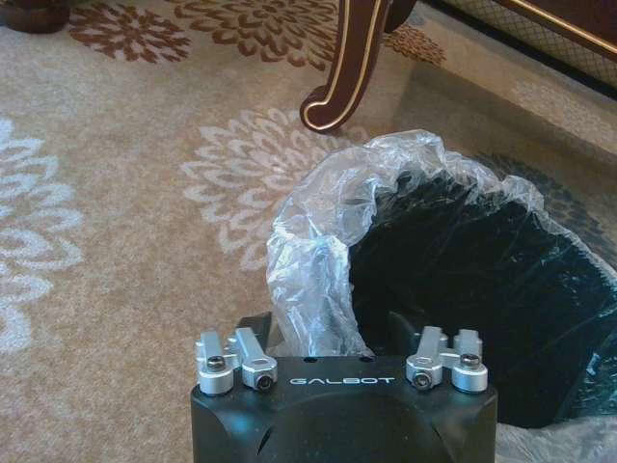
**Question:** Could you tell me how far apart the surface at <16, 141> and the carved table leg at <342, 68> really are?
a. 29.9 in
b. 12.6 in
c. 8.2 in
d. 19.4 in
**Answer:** d

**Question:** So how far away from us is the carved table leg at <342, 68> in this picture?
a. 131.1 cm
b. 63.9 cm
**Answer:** b

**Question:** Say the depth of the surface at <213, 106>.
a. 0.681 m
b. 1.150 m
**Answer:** a

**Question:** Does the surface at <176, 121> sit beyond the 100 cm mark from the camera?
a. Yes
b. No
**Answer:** b

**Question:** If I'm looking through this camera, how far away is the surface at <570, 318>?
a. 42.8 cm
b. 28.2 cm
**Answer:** b

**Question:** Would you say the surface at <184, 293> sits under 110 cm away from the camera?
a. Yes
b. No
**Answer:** a

